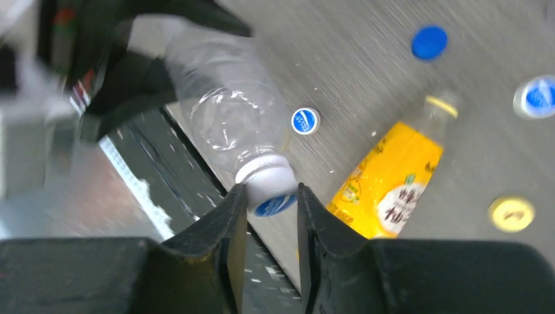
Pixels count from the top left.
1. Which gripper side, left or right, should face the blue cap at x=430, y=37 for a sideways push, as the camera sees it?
right
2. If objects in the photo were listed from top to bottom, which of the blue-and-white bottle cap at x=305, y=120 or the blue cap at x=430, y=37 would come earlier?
the blue cap
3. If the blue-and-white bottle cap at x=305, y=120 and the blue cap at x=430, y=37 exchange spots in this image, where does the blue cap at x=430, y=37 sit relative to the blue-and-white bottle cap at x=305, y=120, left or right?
left
